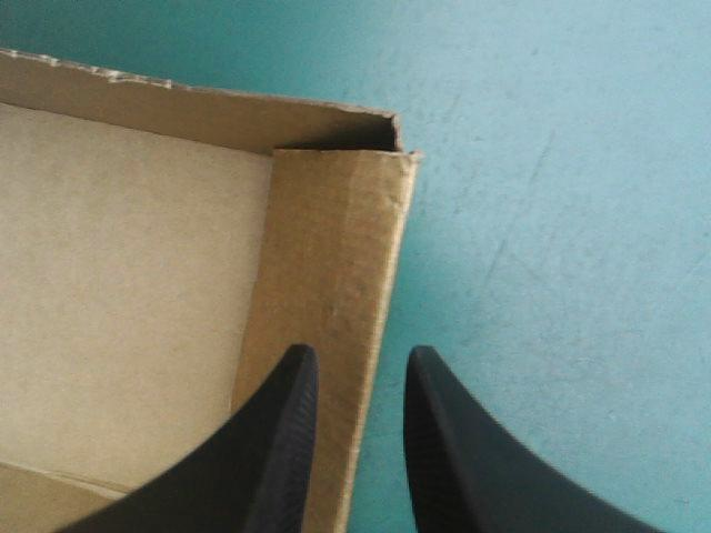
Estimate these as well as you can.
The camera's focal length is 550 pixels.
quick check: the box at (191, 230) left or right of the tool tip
left
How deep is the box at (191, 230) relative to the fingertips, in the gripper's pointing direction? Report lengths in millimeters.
129 mm
